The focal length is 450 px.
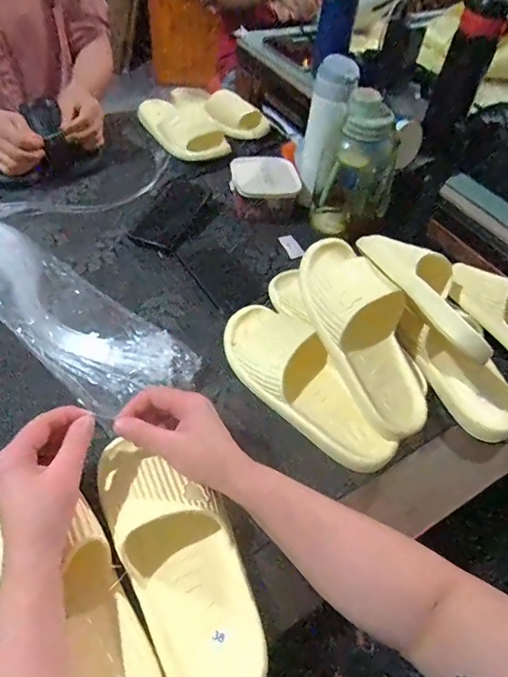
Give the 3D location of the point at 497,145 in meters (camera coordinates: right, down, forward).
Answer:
(0.402, -0.320, 0.750)

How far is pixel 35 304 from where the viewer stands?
1.933 ft

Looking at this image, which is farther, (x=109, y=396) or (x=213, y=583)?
(x=109, y=396)

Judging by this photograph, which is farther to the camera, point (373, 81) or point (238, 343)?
point (373, 81)

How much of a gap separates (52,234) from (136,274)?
15.3 cm

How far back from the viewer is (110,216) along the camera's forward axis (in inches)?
29.57

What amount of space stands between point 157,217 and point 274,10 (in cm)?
89.5

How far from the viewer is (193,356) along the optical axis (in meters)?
0.56

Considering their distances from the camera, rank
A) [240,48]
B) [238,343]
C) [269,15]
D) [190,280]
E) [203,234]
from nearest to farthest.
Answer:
[238,343] < [190,280] < [203,234] < [240,48] < [269,15]

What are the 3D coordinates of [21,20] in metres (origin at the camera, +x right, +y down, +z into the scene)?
(-0.453, -0.618, 0.883)

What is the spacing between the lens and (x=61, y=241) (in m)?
0.69

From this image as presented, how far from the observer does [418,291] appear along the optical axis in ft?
1.57

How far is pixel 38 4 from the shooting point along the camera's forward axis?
0.89 m

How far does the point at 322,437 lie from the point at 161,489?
18.5 cm

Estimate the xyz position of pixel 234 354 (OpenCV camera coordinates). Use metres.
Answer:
(-0.024, 0.020, 0.564)

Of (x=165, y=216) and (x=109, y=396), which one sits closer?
(x=109, y=396)

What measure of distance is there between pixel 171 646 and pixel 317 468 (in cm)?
21.8

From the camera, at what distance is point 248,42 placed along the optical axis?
41.69 inches

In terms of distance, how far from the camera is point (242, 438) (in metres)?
0.52

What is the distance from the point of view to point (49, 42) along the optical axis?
930 mm

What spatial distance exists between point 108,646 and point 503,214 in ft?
2.31

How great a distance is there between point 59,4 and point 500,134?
34.58 inches

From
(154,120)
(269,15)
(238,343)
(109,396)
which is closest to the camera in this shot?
(109,396)
